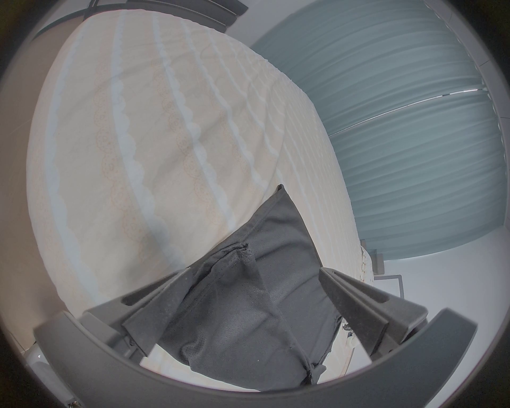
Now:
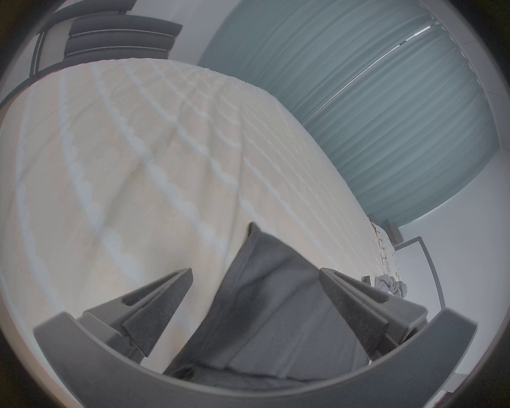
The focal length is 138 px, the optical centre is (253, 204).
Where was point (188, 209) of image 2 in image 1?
[248, 156]
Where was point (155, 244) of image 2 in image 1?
[226, 166]
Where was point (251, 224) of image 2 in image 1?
[280, 185]
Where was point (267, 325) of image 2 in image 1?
[276, 254]
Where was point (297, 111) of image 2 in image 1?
[327, 122]
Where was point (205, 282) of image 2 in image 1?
[248, 204]
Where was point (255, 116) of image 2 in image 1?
[294, 115]
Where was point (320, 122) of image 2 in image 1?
[344, 140]
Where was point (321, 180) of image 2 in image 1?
[329, 186]
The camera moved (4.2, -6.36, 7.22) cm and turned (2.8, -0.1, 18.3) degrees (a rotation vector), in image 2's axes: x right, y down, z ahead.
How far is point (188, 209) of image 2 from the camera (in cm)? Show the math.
Same point in image 1: (248, 156)
Lens distortion: small
Without the rotation = (248, 156) rotated by (-2.8, 0.1, -18.3) degrees = (235, 167)
Disparity in x = 235 - 188 = 47 px
Pixels from centre = 235 - 253 = -18 px
Depth = (focal length × move right - pixels from centre × move ahead) / disparity = (138 × 4.2 - (-18) × 7.22) / 47 = (579.6 - (-129.96)) / 47 = 709.56 / 47 = 15.1 cm
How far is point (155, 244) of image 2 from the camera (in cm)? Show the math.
Same point in image 1: (226, 166)
Lens distortion: too large to triangulate
Depth ≈ 10.6 cm
